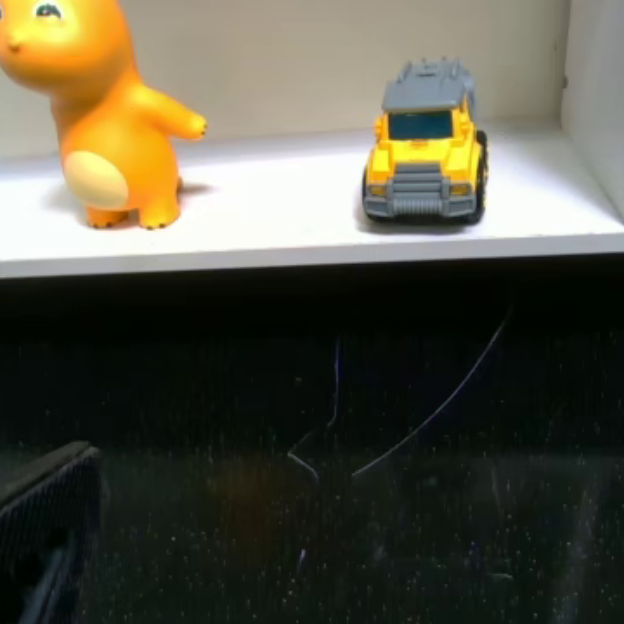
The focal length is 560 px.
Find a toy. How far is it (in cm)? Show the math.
Position in the image: (427, 163)
Edges: (376, 140), (485, 142)
Size in pixels = √((485 − 376)² + (142 − 140)²) = 109 px
True size ≈ 6.1 cm
Distance from the camera = focal length × true size / size in pixels = 560 × 6.1 / 109 = 31.3 cm
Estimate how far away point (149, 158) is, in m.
0.33
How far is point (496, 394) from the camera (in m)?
0.33
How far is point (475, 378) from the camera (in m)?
0.35
